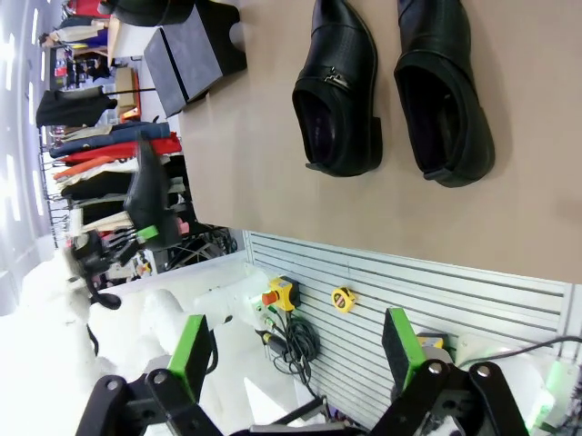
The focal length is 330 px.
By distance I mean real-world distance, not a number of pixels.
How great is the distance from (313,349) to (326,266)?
28.1 cm

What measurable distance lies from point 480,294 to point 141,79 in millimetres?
6437

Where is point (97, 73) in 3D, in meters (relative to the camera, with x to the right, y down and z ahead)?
(-4.111, -3.170, 5.645)

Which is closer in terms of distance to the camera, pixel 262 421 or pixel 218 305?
pixel 218 305

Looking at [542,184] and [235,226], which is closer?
[542,184]

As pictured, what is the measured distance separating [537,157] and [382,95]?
0.22 m

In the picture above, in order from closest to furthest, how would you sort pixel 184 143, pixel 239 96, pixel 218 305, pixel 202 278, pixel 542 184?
pixel 542 184 < pixel 239 96 < pixel 218 305 < pixel 184 143 < pixel 202 278

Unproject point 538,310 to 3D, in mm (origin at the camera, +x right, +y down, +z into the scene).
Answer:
(380, 135, 397)

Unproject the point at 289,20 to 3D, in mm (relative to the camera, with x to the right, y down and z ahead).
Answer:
(-5, -360, 512)

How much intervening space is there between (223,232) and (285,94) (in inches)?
115.20

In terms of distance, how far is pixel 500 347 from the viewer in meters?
0.46

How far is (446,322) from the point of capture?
55.6 cm

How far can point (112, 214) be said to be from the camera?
1.76m

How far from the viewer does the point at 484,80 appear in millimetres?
292

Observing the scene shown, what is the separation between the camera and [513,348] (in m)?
0.44

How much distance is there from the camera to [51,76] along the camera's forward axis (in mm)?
5779

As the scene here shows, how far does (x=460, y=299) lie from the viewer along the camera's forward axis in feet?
1.71

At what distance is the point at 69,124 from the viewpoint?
162.9 centimetres

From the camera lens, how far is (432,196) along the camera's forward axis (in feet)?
1.27

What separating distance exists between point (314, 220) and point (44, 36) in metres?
4.66

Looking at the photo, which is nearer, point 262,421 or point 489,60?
point 489,60

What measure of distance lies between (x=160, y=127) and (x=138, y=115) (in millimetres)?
4409

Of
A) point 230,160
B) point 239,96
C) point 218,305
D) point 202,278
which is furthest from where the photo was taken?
point 202,278
